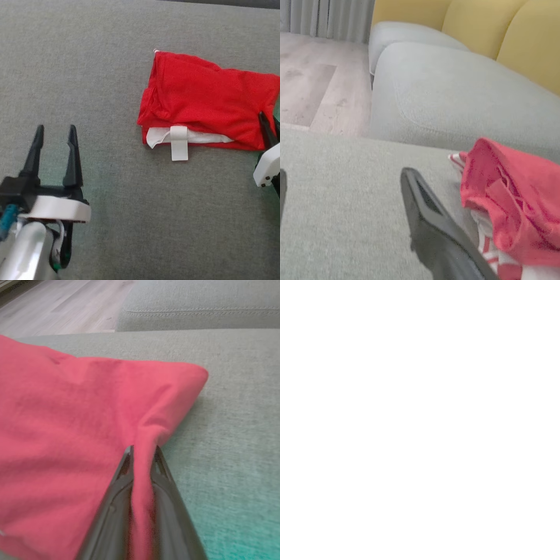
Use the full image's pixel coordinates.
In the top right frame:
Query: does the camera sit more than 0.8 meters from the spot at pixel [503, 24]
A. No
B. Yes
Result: B. Yes
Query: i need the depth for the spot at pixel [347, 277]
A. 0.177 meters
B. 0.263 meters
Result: A. 0.177 meters
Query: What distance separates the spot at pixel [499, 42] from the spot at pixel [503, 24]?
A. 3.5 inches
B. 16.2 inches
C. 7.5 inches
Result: A. 3.5 inches
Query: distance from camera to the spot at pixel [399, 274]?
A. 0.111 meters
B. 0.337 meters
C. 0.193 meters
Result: C. 0.193 meters
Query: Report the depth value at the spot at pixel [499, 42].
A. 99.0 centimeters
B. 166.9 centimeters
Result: B. 166.9 centimeters
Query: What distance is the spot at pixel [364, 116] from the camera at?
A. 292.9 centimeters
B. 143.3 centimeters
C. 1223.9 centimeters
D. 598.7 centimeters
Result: B. 143.3 centimeters
